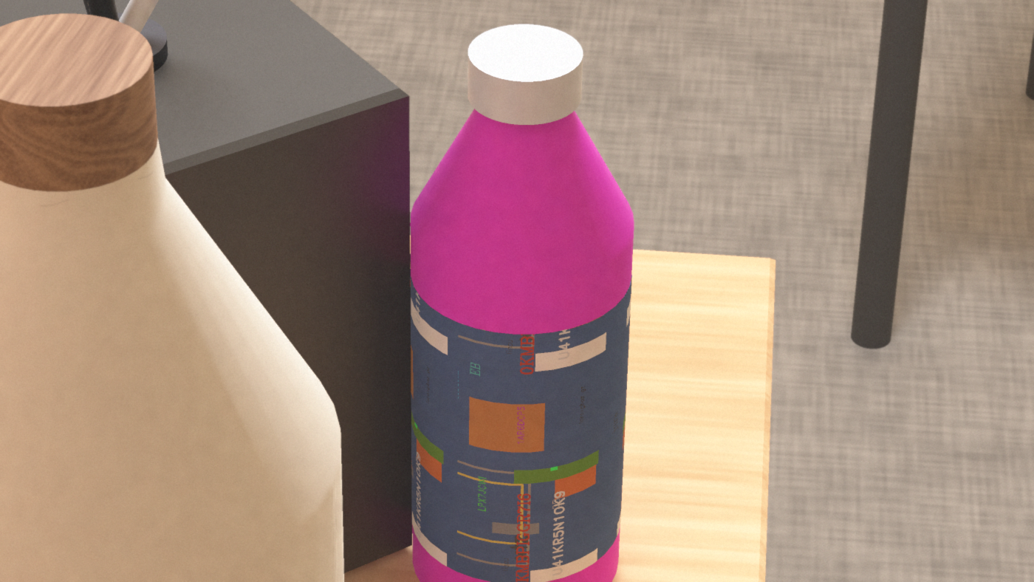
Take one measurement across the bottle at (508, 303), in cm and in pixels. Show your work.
Physical size ≈ 6.0 cm
Endpoints: (411, 303), (630, 303)
Size in the image = 630 - 411 = 219 px
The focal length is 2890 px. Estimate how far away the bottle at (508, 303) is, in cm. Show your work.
Distance = focal length · physical size / size in the image = 2890 · 6.0 / 219 = 79.2 cm
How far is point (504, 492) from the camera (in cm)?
79.7
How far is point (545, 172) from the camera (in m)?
0.75
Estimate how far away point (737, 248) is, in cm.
210.6
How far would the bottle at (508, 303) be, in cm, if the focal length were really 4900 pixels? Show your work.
Distance = focal length · physical size / size in the image = 4900 · 6.0 / 219 = 134.2 cm
